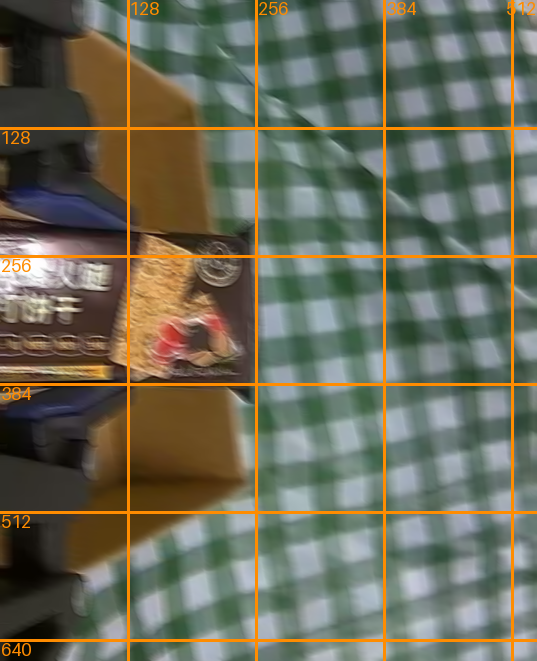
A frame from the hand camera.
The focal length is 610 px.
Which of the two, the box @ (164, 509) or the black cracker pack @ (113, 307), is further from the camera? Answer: box
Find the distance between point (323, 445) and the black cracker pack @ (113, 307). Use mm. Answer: 484
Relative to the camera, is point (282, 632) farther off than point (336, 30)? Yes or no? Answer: no
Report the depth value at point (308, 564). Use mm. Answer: 584
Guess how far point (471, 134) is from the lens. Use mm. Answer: 644
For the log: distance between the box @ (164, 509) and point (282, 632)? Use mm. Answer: 295
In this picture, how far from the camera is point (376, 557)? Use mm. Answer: 604
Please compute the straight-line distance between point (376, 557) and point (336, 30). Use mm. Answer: 587
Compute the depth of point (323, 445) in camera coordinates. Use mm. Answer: 599
